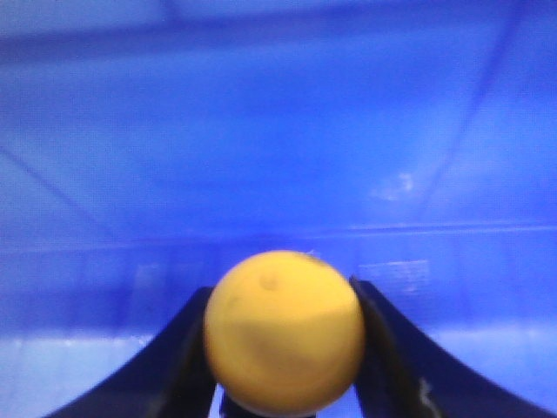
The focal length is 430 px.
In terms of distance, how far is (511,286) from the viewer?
188 millimetres

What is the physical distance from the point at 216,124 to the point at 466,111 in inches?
2.89

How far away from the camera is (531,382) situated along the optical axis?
0.171 meters

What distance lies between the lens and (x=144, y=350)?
82 millimetres

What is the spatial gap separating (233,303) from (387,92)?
0.228 ft

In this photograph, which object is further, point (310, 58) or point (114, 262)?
point (114, 262)

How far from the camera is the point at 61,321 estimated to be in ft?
0.649

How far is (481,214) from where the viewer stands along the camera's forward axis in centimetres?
18.9

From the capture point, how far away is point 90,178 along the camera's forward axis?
155 millimetres

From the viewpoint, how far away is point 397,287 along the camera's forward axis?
7.55 inches

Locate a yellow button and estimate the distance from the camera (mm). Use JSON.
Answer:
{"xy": [284, 329], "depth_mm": 95}

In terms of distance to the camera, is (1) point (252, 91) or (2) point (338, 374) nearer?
(2) point (338, 374)

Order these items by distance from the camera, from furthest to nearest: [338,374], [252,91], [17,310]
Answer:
[17,310]
[252,91]
[338,374]

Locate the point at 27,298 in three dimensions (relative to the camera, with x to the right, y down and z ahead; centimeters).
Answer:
(-11.7, 4.7, 20.4)

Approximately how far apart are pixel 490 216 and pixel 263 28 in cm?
14.3

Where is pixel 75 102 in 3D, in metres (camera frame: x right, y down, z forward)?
(-0.055, -0.027, 0.119)

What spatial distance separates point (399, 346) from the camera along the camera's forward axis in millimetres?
81

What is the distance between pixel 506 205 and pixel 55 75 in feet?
0.566
